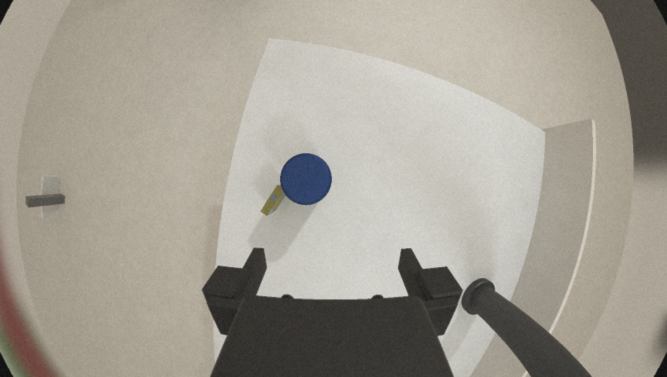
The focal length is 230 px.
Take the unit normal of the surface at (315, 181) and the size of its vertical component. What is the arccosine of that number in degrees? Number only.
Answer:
0
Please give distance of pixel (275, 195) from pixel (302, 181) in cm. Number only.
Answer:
7
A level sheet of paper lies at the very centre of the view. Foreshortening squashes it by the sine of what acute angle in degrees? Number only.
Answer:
87
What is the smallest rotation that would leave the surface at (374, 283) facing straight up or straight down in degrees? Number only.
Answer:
0
